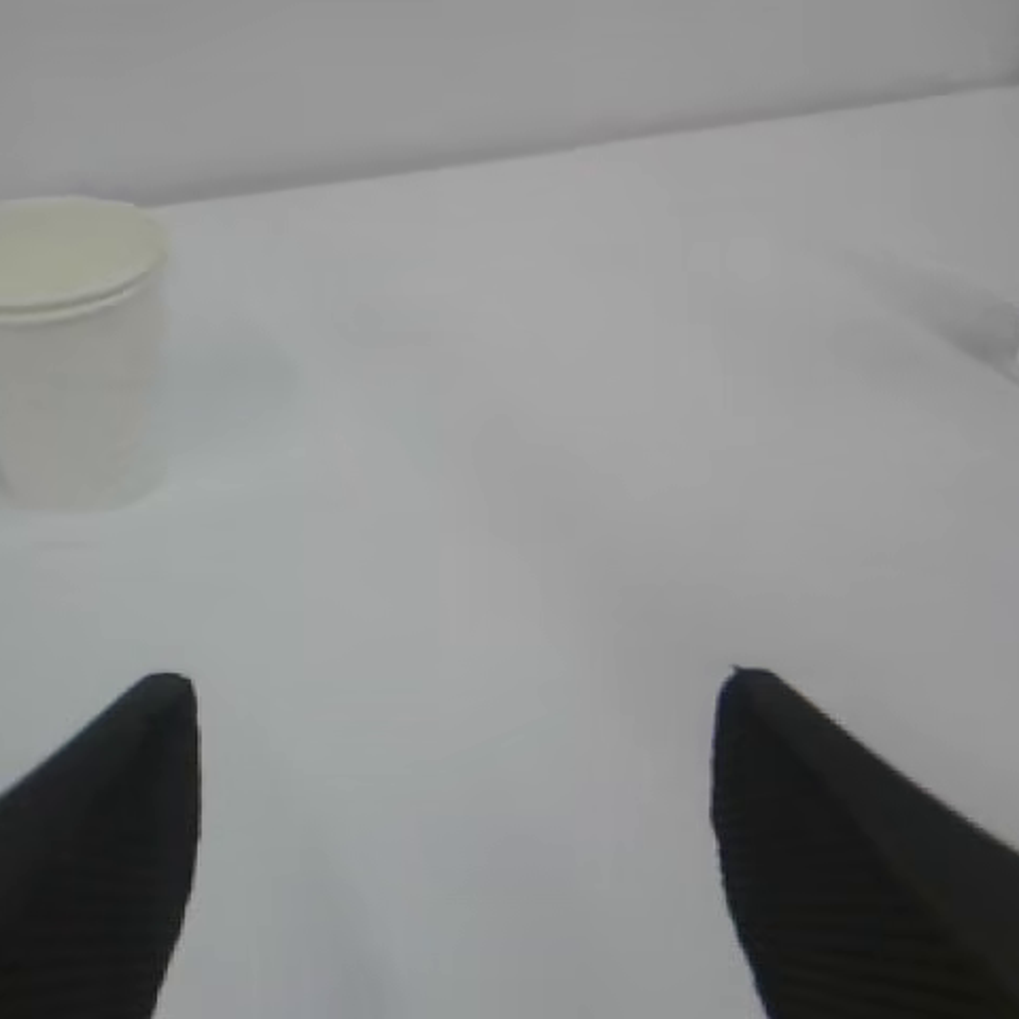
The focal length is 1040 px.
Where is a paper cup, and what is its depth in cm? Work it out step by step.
Location: (41, 285)
Edges: (41, 198), (41, 508)
Size in pixels = 508 - 198 = 310 px
Physical size: about 10.0 cm
Depth = focal length * physical size / size in pixels = 1040 * 10.0 / 310 = 33.5 cm
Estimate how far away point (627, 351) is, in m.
0.45
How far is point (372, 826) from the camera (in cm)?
25.4
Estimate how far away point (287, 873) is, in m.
0.24
